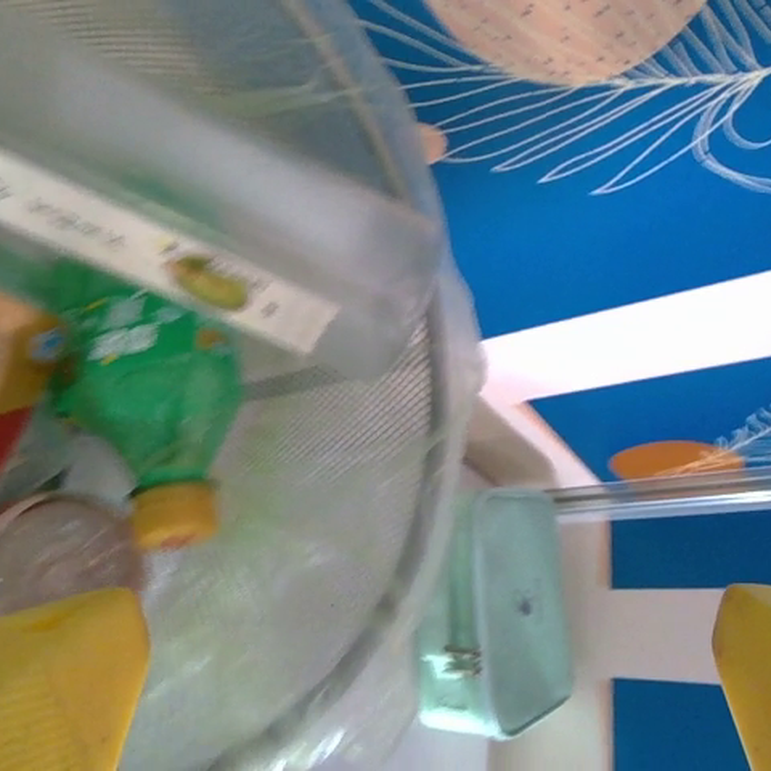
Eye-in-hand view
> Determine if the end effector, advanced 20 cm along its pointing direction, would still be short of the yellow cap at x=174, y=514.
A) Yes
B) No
B
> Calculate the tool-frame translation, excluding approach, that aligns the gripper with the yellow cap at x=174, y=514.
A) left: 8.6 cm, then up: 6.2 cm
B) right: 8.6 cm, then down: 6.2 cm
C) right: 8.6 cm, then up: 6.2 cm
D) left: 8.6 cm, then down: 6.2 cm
D
